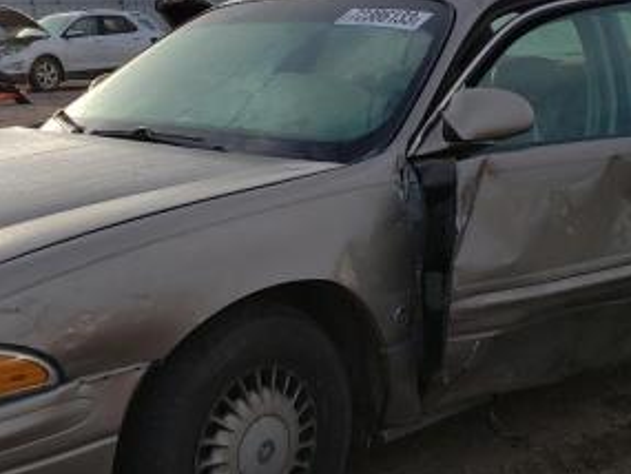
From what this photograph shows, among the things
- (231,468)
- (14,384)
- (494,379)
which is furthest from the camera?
(494,379)

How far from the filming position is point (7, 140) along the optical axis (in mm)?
3782

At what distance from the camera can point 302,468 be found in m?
3.01

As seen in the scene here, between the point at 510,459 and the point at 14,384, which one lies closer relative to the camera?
the point at 14,384

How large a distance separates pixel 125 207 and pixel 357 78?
3.30 feet

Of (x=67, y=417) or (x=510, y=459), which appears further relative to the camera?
(x=510, y=459)

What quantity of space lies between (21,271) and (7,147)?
132 centimetres

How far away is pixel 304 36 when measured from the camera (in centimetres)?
369

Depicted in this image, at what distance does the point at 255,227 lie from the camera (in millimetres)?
2784

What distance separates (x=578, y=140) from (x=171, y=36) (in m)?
1.64

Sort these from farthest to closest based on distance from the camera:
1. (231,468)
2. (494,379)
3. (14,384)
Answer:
(494,379) > (231,468) > (14,384)

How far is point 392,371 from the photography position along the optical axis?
10.3 feet

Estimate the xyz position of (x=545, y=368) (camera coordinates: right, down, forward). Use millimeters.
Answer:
(738, 423, 3547)

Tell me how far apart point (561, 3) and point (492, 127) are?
839 mm

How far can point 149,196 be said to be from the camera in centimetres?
284

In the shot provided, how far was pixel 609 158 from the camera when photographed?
142 inches

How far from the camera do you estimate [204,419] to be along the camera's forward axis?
2.69 meters

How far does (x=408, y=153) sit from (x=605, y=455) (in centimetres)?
138

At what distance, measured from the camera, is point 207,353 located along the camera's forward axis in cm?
268

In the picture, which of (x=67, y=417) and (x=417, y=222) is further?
(x=417, y=222)

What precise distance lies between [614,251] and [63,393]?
1.98 m

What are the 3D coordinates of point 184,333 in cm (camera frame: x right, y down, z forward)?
(-31, 23, 260)

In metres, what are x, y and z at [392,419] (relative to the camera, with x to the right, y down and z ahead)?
(0.23, 0.53, 3.21)
